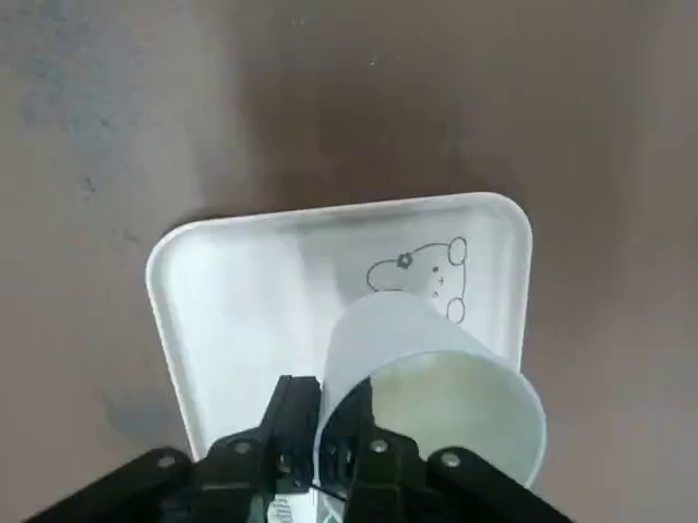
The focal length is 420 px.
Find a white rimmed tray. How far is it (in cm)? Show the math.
Location: (251, 293)
Edges: (164, 349), (531, 246)
Span in pixels = √((531 − 164)² + (349 − 246)²) = 381 px
Actual span ≈ 22.9 cm
Depth = focal length × actual span ÷ span in pixels = 420 × 22.9 ÷ 381 = 25.2 cm
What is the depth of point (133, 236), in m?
0.228
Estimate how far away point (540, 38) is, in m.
0.221
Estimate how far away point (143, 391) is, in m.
0.263
